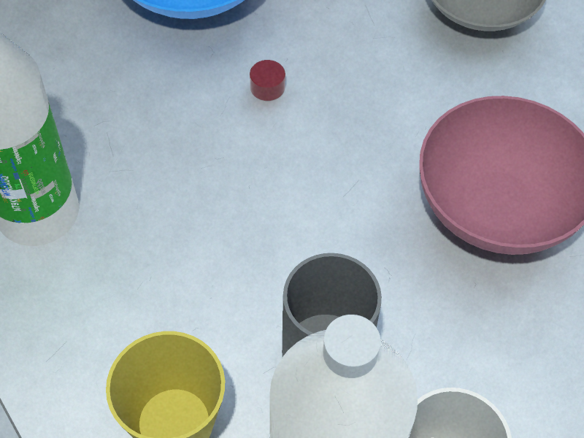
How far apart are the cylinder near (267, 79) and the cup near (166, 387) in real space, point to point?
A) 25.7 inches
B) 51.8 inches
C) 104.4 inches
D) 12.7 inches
D
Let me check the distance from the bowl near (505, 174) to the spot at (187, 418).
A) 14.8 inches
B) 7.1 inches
A
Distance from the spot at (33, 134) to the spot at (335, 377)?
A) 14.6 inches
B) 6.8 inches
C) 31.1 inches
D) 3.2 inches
A
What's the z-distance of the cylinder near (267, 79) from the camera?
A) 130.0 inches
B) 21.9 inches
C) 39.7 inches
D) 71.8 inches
C
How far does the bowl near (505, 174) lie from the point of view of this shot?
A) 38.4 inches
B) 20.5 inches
A
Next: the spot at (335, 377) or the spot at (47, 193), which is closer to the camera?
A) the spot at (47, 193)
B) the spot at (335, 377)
B
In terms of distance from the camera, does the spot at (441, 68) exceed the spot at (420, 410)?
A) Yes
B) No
A
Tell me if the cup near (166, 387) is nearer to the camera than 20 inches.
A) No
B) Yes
A
